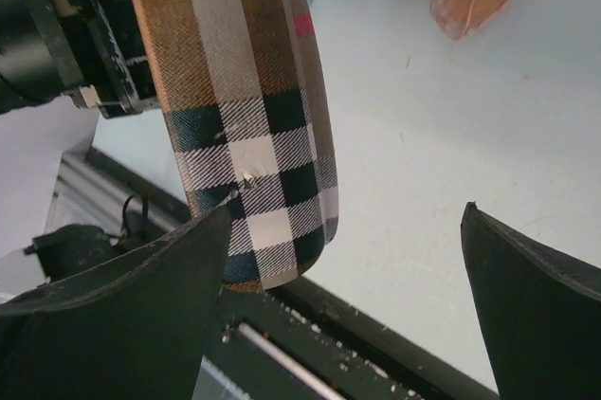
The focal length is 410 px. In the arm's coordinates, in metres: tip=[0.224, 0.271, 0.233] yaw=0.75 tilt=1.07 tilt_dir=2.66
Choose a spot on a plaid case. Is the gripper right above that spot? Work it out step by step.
Plaid case: pixel (226, 26)
Where the gripper would land: (481, 211)
Offset right in the picture: about -0.039 m
Offset up in the picture: about 0.072 m
Picture right, in the arm's axes = (cos(yaw), sin(yaw)) = (cos(0.75), sin(0.75)) = (0.732, 0.682)
Picture up, in the arm's axes = (-sin(yaw), cos(yaw)) = (-0.682, 0.732)
Move = offset right * picture right + offset up * picture up = -0.039 * (0.732, 0.682) + 0.072 * (-0.682, 0.732) = (-0.078, 0.026) m
Goal = tip + move = (0.224, 0.271) + (-0.078, 0.026) = (0.146, 0.297) m
Length of the move = sqrt((-0.078)^2 + 0.026^2) = 0.082 m
Lined up (within 0.02 m)? 0.082 >= 0.02, so no
